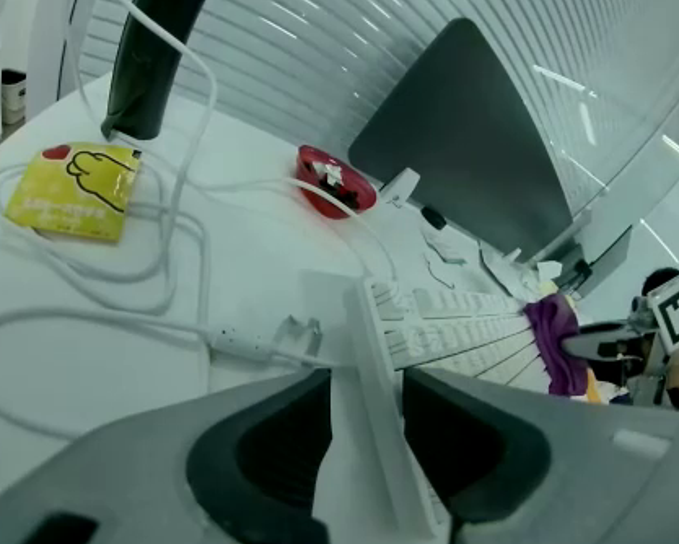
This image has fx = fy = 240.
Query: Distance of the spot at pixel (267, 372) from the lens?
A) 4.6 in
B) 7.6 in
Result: A
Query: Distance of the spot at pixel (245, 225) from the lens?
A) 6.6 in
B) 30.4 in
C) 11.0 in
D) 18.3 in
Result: A
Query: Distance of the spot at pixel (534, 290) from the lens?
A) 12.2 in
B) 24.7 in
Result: B
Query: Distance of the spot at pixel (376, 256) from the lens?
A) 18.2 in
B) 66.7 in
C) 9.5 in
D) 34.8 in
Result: C
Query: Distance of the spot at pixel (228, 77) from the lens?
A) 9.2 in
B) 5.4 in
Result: A
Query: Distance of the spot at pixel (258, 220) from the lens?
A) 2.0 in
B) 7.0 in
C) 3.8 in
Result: B
